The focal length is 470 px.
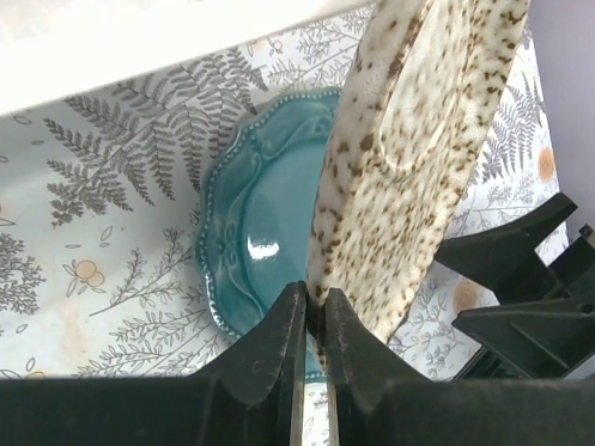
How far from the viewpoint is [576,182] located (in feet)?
1.970

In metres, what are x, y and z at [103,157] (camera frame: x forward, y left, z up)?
(0.259, 0.104, 0.035)

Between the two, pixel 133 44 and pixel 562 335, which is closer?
pixel 133 44

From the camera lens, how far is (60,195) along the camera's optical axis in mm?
247

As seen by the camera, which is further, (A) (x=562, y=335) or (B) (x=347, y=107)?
(A) (x=562, y=335)

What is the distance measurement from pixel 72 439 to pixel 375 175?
0.118m

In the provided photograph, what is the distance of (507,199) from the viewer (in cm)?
50.2

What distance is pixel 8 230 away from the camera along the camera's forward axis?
0.767 ft

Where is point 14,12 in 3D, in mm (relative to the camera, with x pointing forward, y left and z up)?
(213, 124, 92)

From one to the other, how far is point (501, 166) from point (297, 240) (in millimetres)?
283

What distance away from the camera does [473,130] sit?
0.191 m

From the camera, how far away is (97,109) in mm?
256

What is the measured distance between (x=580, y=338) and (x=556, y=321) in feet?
0.069

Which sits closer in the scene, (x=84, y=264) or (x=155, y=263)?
(x=84, y=264)

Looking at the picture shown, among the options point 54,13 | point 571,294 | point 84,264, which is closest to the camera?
point 54,13

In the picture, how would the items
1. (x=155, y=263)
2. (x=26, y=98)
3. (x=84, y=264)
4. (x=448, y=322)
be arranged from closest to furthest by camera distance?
(x=26, y=98) < (x=84, y=264) < (x=155, y=263) < (x=448, y=322)

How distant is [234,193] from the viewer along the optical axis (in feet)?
0.927

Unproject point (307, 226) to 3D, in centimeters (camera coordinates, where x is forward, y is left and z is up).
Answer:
(33.1, -0.7, -0.3)

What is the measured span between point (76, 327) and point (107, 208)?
0.065 metres

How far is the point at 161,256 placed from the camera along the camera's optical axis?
0.914 ft

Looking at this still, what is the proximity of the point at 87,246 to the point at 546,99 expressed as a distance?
56.3 cm

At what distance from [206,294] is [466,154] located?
0.162 meters

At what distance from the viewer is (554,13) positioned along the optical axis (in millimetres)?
531
